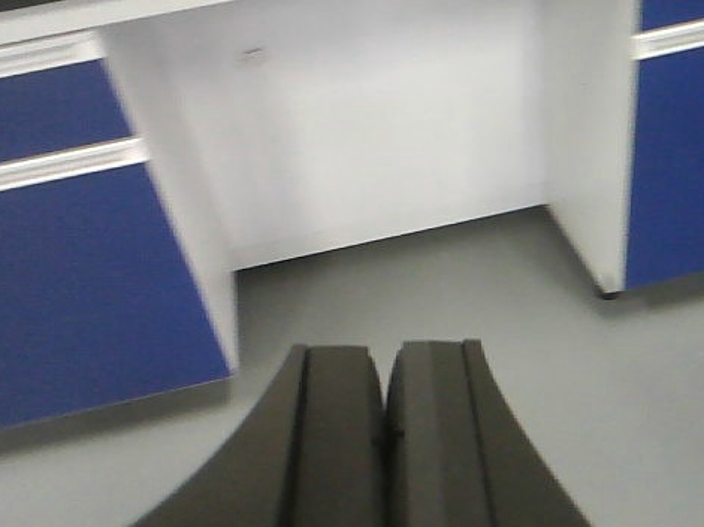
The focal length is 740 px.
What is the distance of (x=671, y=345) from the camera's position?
1.198 metres

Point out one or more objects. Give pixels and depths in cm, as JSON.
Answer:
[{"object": "grey floor", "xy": [700, 390], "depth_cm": 112.7}]

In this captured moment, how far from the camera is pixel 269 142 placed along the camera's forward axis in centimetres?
132.9

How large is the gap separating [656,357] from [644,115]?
1.351ft

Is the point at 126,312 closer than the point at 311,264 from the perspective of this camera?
Yes

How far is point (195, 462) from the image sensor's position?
121.2cm

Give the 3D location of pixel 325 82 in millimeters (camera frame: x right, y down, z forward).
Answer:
(-47, -316, 1271)

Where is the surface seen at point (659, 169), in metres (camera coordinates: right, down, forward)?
(0.451, -0.138, 1.058)

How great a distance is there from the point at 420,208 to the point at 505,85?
0.297 metres

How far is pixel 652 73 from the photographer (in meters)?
0.959

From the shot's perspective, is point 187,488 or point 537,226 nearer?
point 187,488

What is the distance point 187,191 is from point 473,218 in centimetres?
61.4

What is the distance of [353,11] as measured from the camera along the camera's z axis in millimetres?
1197

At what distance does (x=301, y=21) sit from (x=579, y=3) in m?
0.444

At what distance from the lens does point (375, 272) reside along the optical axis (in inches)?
57.57

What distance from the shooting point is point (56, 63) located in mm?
854

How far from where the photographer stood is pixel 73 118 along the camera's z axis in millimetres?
902

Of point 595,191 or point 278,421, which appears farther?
point 595,191
